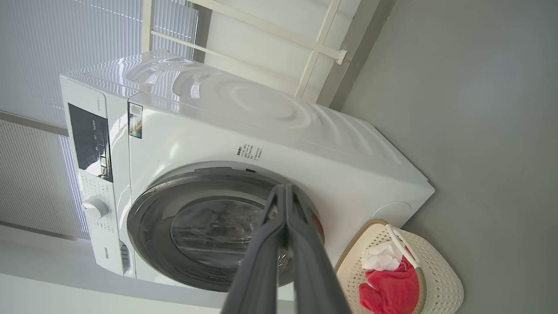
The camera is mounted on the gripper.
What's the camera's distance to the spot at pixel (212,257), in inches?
The spot at pixel (212,257) sits about 24.5 in away.

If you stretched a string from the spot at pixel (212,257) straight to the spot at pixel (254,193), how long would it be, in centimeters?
roughly 29.6 cm

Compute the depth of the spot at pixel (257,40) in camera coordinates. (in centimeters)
Somewhere near 117.5 cm.

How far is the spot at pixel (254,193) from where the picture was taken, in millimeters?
Somewhere near 458 mm.

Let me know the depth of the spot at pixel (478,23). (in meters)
Around 0.519 m.

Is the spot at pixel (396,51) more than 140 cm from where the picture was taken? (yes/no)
no

